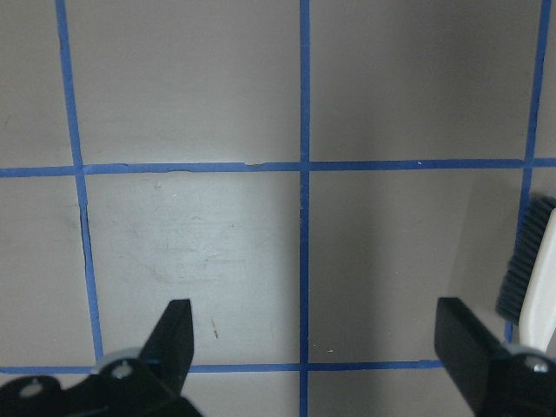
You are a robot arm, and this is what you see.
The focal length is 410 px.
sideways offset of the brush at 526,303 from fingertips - Right: 23.1 cm.
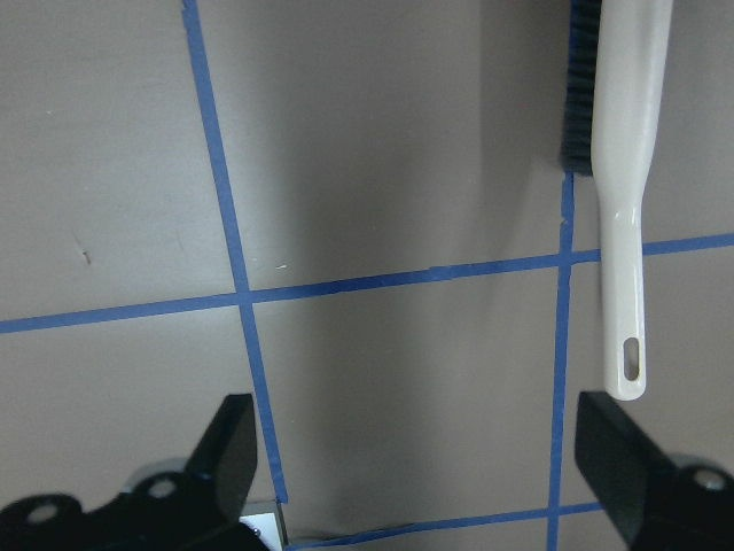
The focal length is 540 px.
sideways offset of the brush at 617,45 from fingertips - Right: 11.9 cm.
